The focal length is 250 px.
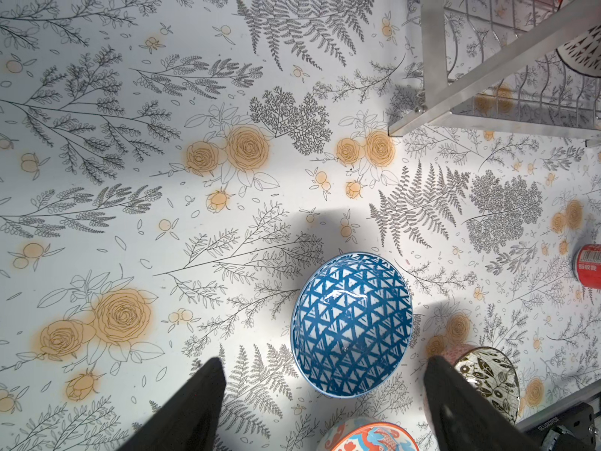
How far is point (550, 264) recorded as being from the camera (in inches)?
14.06

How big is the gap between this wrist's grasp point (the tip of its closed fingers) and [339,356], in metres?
0.173

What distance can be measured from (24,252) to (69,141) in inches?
3.39

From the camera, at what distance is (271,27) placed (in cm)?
25.5

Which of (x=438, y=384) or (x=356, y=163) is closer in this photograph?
(x=438, y=384)

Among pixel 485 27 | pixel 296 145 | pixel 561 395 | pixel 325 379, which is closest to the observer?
pixel 325 379

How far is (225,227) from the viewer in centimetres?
24.6

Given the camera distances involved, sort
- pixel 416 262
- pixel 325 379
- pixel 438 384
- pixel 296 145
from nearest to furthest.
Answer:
1. pixel 438 384
2. pixel 325 379
3. pixel 296 145
4. pixel 416 262

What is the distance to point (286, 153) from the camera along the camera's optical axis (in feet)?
0.851

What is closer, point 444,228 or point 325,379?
point 325,379

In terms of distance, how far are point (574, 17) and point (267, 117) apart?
221mm

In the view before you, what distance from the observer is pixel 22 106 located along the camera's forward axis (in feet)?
0.692

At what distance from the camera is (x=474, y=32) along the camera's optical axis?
0.320m

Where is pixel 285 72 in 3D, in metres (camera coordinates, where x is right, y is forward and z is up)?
(-0.014, 0.259, 0.145)

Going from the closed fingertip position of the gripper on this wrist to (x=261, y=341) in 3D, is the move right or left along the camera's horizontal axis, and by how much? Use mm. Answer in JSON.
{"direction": "left", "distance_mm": 45}

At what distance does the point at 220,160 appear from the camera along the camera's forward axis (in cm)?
24.4

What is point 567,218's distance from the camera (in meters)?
0.367

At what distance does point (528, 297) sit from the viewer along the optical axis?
34.5 centimetres

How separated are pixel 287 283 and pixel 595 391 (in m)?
0.567

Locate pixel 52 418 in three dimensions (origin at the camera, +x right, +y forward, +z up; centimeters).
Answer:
(-19.1, 21.5, -14.1)

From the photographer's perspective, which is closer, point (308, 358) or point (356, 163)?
point (308, 358)

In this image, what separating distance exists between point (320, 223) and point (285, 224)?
0.123 ft

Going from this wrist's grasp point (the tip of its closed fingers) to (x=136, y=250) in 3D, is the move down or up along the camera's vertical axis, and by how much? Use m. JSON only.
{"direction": "up", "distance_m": 0.030}

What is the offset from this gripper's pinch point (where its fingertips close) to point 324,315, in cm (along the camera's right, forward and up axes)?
(1.7, 16.4, -3.7)

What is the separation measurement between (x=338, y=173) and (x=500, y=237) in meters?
0.255

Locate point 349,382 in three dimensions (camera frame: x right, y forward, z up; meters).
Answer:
(0.045, 0.225, -0.132)

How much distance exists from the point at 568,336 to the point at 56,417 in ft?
2.082
